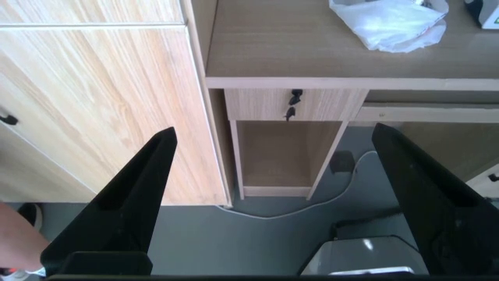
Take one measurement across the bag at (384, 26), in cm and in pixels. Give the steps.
Actual size ≈ 18.8 cm
Endpoints: (348, 26), (446, 26)
Size in the image = 446 − 348 = 98 px
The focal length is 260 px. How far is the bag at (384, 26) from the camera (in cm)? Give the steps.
Distance from the camera = focal length × actual size ÷ size in the image = 260 × 18.8 ÷ 98 = 49.9 cm
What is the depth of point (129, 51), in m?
0.420
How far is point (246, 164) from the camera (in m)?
1.062
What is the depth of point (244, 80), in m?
0.484
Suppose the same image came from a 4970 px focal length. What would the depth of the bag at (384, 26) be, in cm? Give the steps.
Distance from the camera = focal length × actual size ÷ size in the image = 4970 × 18.8 ÷ 98 = 953.4 cm
